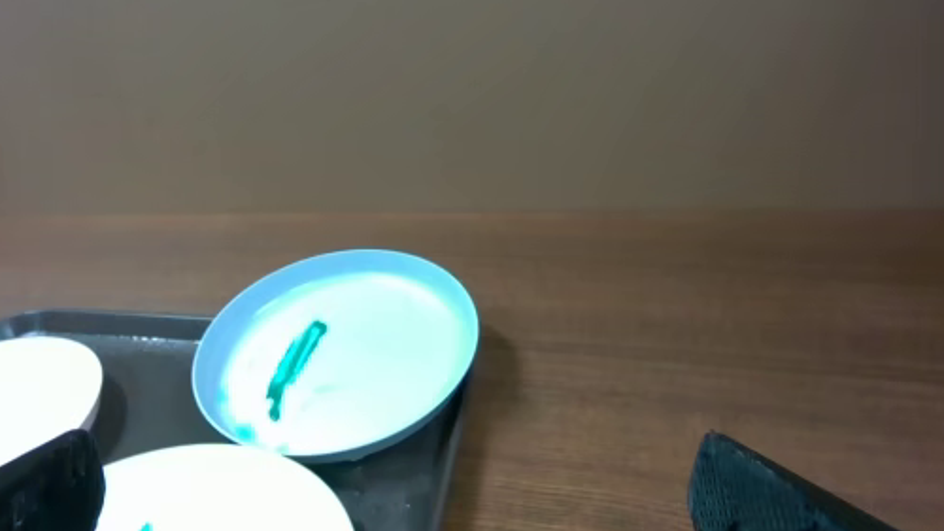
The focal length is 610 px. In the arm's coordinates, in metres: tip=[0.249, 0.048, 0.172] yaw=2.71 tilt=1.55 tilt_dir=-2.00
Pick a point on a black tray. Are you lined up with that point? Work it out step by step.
Black tray: pixel (391, 486)
Going straight down, the gripper lands: below the picture
Gap right in the picture: about -0.023 m
Gap up in the picture: about 0.162 m
Picture right, in the arm's axes = (cos(yaw), sin(yaw)) = (cos(2.71), sin(2.71)) = (-0.908, 0.418)
Picture up, in the arm's axes = (-sin(yaw), cos(yaw)) = (-0.418, -0.908)
Move = gap right * picture right + gap up * picture up = -0.023 * (-0.908, 0.418) + 0.162 * (-0.418, -0.908) = (-0.047, -0.157) m
Target = tip + move = (0.249, 0.048) + (-0.047, -0.157) = (0.202, -0.109) m
Distance to move = sqrt((-0.047)^2 + (-0.157)^2) = 0.164 m
Lined up (within 0.02 m)? 0.164 >= 0.02, so no
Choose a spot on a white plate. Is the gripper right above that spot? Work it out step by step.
White plate: pixel (10, 392)
Going straight down, the gripper lands: below the picture
Gap right in the picture: about -0.291 m
Gap up in the picture: about 0.263 m
Picture right, in the arm's axes = (cos(yaw), sin(yaw)) = (cos(2.71), sin(2.71)) = (-0.908, 0.418)
Picture up, in the arm's axes = (-sin(yaw), cos(yaw)) = (-0.418, -0.908)
Move = gap right * picture right + gap up * picture up = -0.291 * (-0.908, 0.418) + 0.263 * (-0.418, -0.908) = (0.154, -0.360) m
Target = tip + move = (0.249, 0.048) + (0.154, -0.360) = (0.403, -0.312) m
Distance to move = sqrt(0.154^2 + (-0.360)^2) = 0.392 m
Lined up (within 0.02 m)? 0.392 >= 0.02, so no
